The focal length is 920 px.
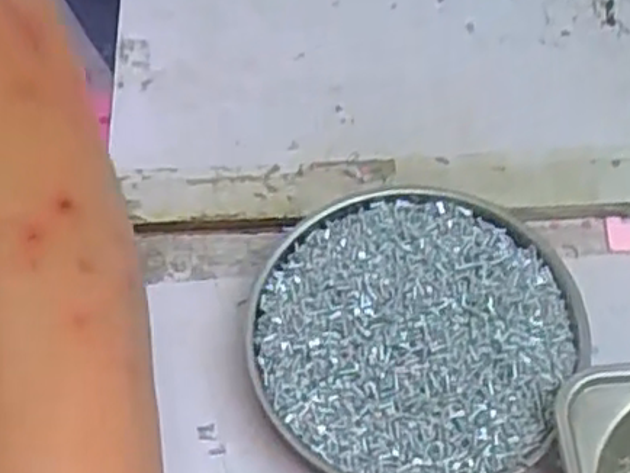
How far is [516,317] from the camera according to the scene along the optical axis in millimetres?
371

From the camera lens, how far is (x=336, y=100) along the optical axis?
1.458ft

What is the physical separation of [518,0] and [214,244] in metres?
0.211

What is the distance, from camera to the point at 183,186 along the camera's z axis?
42.2 cm

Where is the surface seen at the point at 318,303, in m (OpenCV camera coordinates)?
(0.002, 0.027, 0.369)

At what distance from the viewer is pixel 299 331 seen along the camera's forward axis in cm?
36.4

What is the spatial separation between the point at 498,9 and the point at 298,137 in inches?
5.31

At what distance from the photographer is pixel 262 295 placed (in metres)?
0.380

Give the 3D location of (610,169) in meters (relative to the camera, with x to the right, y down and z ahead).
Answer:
(0.139, -0.032, 0.427)

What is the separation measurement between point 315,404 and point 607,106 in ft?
0.692

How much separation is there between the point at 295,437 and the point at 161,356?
0.074 metres

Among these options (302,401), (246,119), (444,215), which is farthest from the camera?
(246,119)

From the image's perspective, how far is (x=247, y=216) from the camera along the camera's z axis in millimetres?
416

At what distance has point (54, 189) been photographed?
0.253 m

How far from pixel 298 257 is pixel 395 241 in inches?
1.63

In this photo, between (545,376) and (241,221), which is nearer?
(545,376)

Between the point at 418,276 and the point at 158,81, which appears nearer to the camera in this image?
the point at 418,276

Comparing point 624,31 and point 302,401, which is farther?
point 624,31

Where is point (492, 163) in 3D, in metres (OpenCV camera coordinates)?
(0.083, -0.034, 0.425)

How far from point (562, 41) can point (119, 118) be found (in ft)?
0.741

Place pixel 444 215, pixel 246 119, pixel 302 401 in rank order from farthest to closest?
pixel 246 119, pixel 444 215, pixel 302 401

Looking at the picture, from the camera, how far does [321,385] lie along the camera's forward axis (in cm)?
35.9

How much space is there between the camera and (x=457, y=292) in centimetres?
37.7
